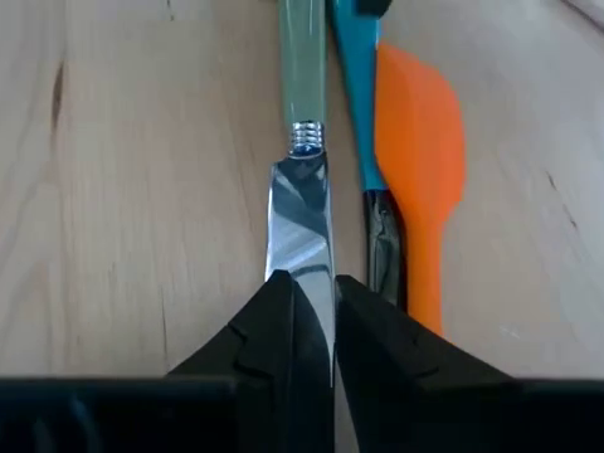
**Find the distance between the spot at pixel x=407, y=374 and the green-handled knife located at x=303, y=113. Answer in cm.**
about 6.3 centimetres

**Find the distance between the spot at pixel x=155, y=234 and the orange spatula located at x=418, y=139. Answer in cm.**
about 6.7 centimetres

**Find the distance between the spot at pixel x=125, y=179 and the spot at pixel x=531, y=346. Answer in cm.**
about 10.0 centimetres

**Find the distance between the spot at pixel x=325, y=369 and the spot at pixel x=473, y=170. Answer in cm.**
about 6.1 centimetres

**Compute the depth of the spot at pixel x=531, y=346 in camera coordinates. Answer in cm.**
about 9.5 centimetres

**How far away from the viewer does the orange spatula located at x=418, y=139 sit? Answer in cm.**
about 10.2 centimetres

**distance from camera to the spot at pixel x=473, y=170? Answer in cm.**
about 10.4 centimetres

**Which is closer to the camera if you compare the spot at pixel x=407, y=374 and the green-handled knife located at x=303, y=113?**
the spot at pixel x=407, y=374

